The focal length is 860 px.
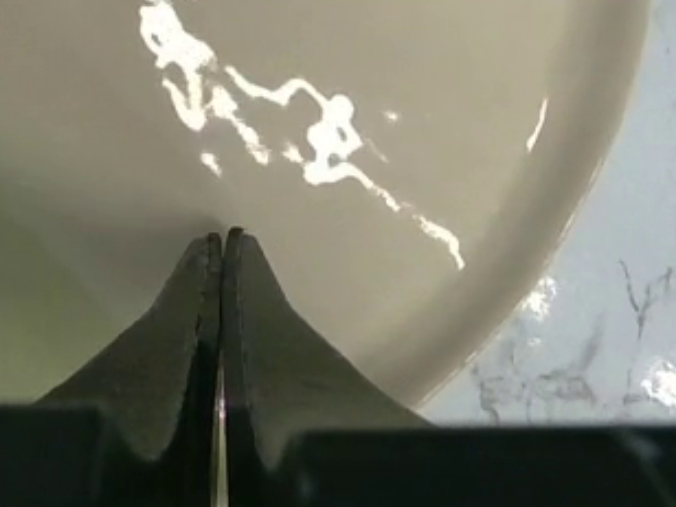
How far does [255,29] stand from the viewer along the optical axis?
0.153m

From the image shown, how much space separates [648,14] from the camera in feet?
0.596

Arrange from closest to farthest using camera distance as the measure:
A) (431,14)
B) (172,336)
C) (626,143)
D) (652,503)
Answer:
(652,503)
(172,336)
(431,14)
(626,143)

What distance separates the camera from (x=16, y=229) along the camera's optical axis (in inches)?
5.75

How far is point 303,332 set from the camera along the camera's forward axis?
0.330ft

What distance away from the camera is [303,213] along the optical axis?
16.2 cm

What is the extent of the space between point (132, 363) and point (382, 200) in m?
0.086

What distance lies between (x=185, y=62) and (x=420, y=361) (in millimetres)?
73

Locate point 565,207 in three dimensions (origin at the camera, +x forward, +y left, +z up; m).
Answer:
(0.181, -0.045, 0.010)

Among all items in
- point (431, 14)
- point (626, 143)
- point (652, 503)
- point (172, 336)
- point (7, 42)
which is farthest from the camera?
point (626, 143)

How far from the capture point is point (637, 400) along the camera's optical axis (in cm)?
19.8

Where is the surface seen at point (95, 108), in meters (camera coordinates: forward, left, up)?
(0.146, 0.043, 0.025)

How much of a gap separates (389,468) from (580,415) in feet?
0.557

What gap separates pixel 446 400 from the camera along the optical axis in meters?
0.184

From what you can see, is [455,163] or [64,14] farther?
[455,163]

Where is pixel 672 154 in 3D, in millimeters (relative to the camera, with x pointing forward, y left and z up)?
(191, -71, 21)

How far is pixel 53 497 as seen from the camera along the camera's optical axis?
0.032 meters

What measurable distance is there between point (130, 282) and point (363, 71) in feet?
0.191

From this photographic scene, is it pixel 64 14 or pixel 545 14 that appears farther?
pixel 545 14

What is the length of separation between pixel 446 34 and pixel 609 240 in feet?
0.189

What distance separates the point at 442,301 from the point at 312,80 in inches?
1.99

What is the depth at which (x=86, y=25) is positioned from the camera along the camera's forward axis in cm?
14.3

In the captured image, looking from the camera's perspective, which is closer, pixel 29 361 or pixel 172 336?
pixel 172 336
